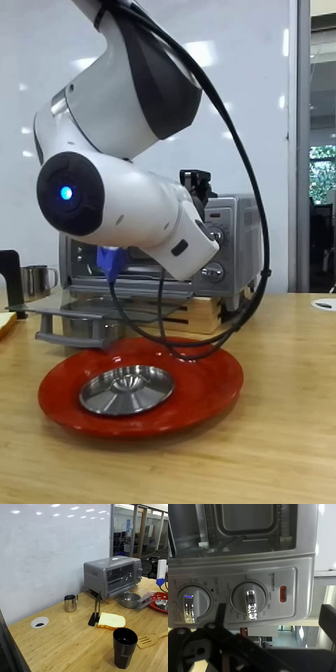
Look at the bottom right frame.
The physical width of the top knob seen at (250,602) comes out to 0.038m.
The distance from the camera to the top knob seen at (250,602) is 0.167m.
